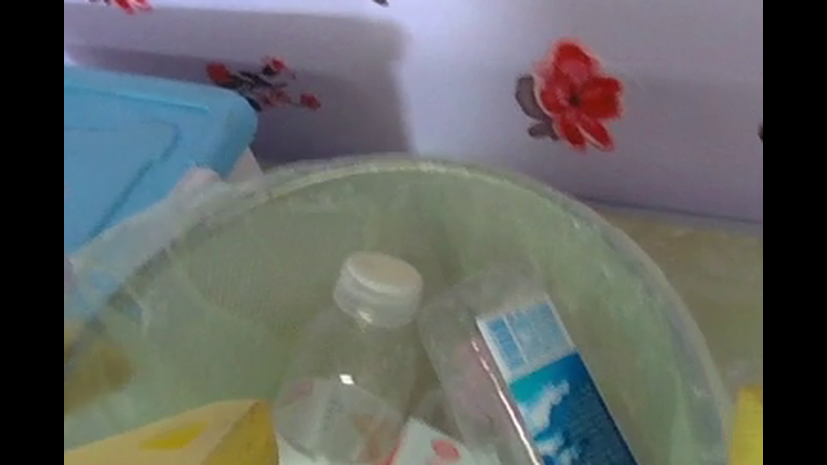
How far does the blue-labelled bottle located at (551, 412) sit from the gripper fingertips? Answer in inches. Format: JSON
{"estimate_in": 8.6}
